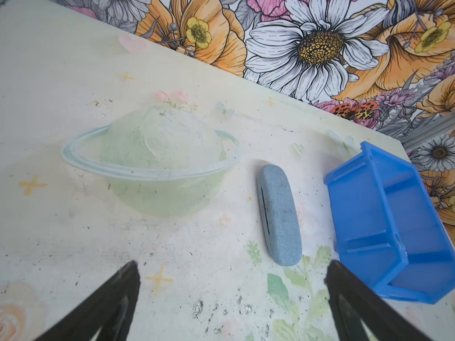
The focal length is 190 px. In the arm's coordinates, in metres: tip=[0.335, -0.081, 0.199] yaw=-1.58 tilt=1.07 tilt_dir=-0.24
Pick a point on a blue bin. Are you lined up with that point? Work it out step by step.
Blue bin: at (395, 247)
Where the gripper would land if lowered straight down: (174, 287)
Offset right in the image ≈ 0.289 m
Offset up in the image ≈ 0.043 m
Image right, in the arm's axes = (cos(yaw), sin(yaw)) = (cos(-1.58), sin(-1.58)) = (-0.009, -1.000)
Image up, in the arm's axes = (-sin(yaw), cos(yaw)) = (1.000, -0.009)
Move = offset right · image right + offset up · image up = 0.289 · (-0.009, -1.000) + 0.043 · (1.000, -0.009) = (0.040, -0.289) m
Target = tip + move = (0.335, -0.081) + (0.040, -0.289) = (0.375, -0.370) m
Length of the move = √(0.040² + (-0.289)²) = 0.292 m
Lined up (within 0.02 m)? 0.292 ≥ 0.02, so no
